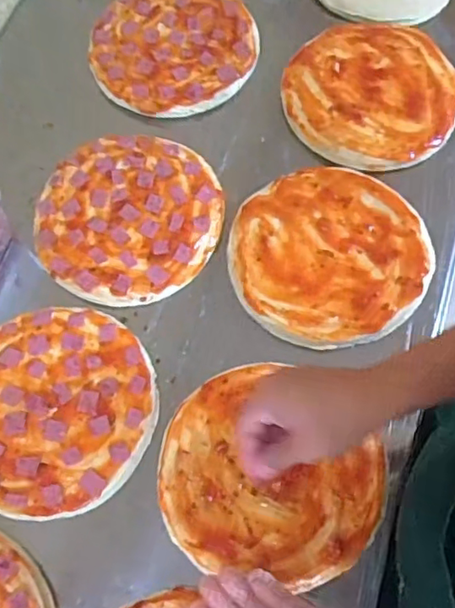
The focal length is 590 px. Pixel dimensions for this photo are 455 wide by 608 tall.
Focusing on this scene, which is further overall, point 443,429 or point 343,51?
point 343,51

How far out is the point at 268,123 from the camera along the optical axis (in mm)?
688

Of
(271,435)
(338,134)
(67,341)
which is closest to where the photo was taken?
(271,435)

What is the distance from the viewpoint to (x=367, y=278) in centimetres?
58.9

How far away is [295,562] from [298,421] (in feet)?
0.49

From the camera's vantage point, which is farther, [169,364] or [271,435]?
[169,364]

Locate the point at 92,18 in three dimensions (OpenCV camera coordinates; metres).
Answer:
(-0.166, -0.351, 0.733)

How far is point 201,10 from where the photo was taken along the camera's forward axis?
0.72 meters

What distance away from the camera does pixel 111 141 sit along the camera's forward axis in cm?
66.1

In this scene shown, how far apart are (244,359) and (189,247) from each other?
0.13 meters

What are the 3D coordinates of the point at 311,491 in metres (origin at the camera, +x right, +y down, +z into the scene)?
(0.074, 0.165, 0.512)

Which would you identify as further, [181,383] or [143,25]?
[143,25]

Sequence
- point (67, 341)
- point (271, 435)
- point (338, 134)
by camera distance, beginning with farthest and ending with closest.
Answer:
point (338, 134) > point (67, 341) > point (271, 435)

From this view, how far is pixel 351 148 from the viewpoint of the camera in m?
0.65

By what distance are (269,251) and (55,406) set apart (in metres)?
0.26

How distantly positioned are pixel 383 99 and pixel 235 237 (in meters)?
0.24

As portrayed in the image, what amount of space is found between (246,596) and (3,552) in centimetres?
22.7

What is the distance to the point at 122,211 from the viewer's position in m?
0.63

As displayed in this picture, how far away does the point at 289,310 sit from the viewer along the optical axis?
58.4 cm

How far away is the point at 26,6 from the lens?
0.77m

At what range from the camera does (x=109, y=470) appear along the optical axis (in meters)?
0.53

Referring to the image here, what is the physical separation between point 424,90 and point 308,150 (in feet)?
0.48

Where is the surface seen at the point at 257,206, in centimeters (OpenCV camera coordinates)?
(3.1, -10.3, 62.5)
